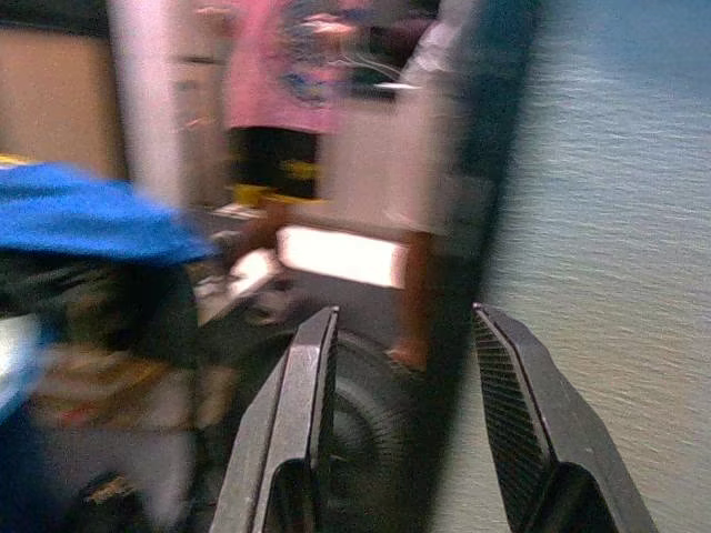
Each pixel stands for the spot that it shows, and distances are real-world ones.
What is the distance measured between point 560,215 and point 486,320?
0.114m

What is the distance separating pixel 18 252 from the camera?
429mm

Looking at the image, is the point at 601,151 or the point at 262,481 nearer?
the point at 262,481

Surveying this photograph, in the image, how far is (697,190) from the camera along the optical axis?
0.174 meters

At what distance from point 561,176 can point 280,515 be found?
0.172 metres

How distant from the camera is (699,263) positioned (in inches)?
7.20

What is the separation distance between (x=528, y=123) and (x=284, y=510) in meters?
0.174

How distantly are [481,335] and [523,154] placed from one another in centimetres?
11.6

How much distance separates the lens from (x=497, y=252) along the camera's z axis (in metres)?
0.208

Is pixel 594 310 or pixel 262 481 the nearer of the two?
pixel 262 481

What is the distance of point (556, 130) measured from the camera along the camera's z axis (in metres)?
0.183

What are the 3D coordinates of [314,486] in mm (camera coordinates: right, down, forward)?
(-6, 34, 67)

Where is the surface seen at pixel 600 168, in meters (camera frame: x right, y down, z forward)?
(0.099, -0.038, 0.181)

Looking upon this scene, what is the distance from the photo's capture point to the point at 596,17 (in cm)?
16.9

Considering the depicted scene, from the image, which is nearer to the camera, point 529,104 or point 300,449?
point 300,449

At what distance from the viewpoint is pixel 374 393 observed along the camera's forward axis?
0.551 meters

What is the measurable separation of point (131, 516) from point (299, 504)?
2.827ft

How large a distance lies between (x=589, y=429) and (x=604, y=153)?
142 millimetres

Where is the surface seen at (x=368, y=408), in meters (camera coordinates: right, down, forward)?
(0.016, 0.181, 0.554)

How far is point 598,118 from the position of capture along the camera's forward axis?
0.177 metres

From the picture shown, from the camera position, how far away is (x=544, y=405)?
0.242 ft
